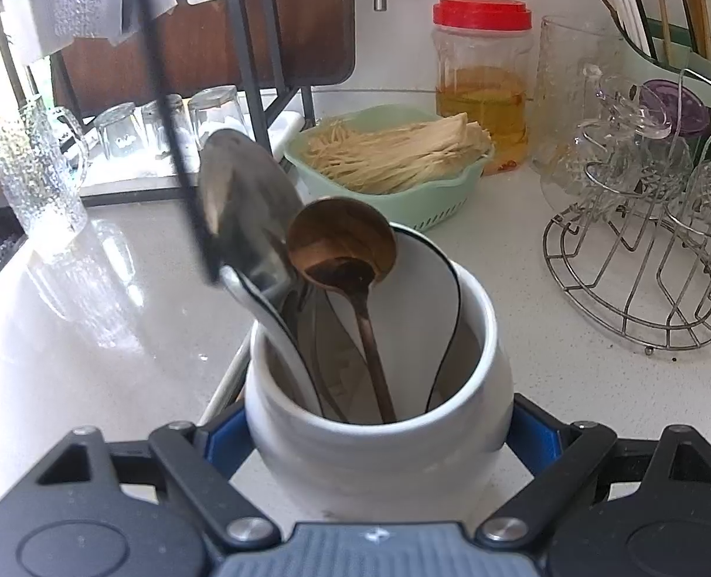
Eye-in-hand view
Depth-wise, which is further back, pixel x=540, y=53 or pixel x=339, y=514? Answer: pixel x=540, y=53
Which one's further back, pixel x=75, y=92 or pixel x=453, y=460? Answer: pixel x=75, y=92
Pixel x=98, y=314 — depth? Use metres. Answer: ~0.312 meters
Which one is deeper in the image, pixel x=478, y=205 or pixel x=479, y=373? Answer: pixel x=478, y=205
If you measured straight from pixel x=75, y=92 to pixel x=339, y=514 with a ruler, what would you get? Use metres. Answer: ~0.571 meters
